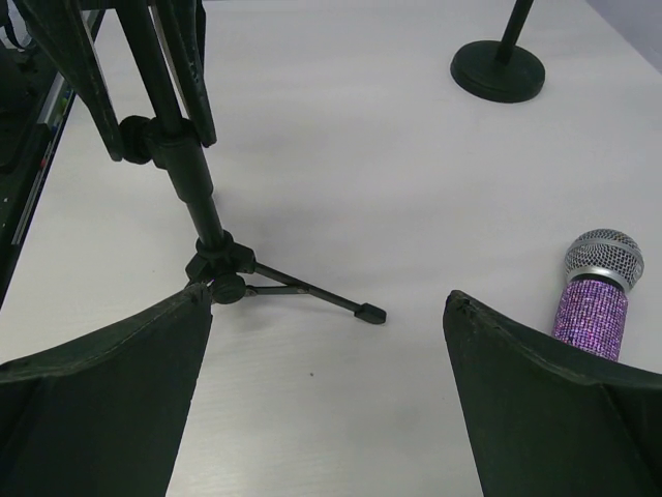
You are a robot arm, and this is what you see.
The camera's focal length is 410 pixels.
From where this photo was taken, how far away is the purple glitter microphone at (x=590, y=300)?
That's 27.1 cm.

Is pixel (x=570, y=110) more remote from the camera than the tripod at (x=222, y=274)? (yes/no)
Yes.

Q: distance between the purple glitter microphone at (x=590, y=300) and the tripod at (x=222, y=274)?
I'd say 24.3 cm.

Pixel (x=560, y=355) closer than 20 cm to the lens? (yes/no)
Yes.

